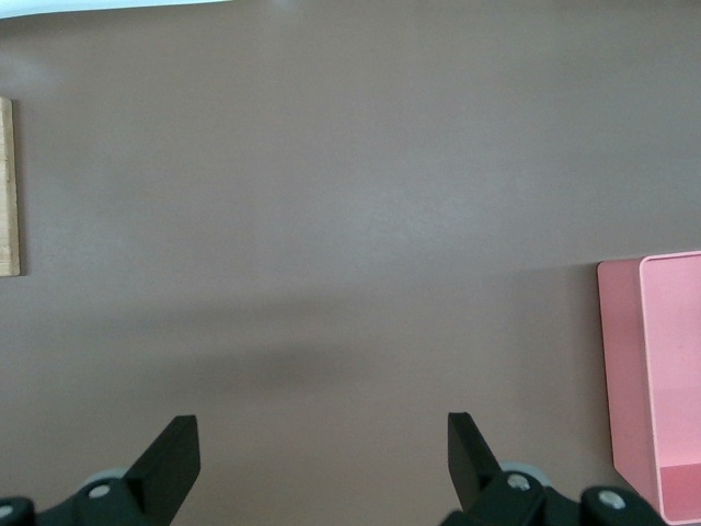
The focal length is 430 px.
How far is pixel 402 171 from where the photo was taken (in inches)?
22.89

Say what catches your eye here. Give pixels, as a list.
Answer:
- salmon-pink bin (656, 384)

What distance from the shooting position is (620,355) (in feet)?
1.807

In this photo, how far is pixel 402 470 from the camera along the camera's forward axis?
0.593 m

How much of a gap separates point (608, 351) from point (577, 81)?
0.374 metres

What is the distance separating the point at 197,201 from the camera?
579 millimetres

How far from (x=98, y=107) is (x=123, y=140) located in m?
0.056

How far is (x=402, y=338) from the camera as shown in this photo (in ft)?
1.929

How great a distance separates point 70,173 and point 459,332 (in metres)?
0.578

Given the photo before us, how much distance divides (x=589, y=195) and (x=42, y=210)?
756 millimetres

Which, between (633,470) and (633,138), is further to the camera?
(633,138)

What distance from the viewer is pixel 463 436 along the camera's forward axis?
0.426 ft

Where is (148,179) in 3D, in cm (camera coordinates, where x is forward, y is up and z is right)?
(57.7, 11.7, -28.0)

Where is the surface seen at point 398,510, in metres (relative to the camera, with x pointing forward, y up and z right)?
(0.595, -0.347, 0.063)

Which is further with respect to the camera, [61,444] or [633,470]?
[61,444]

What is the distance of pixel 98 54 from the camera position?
0.571 meters

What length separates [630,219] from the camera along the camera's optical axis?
0.588m
